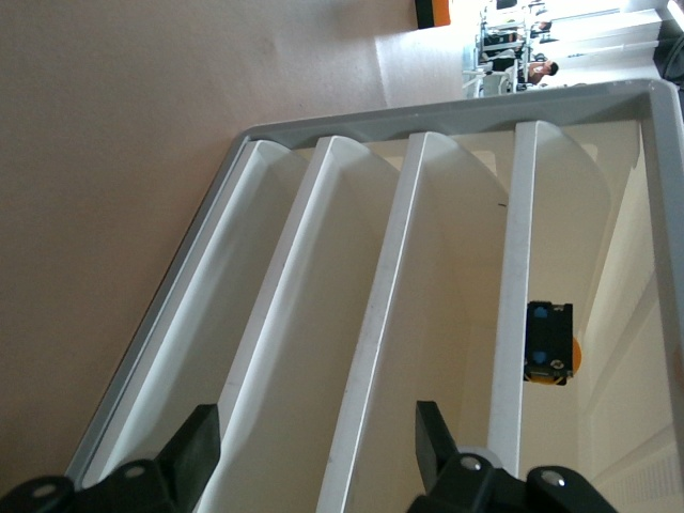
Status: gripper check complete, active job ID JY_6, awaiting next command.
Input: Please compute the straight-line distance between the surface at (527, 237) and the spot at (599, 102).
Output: 9.8 cm
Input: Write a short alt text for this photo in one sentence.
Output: A robot gripper's view of a pale bin split by upright dividers, with a small black and orange item in one of its slots.
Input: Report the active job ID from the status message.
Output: The job ID is JY_6.
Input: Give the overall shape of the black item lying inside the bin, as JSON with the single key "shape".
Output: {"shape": "rectangular"}
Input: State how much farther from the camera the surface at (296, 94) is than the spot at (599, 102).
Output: 18.4 cm
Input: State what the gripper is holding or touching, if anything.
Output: The gripper isn't holding anything that can be seen.
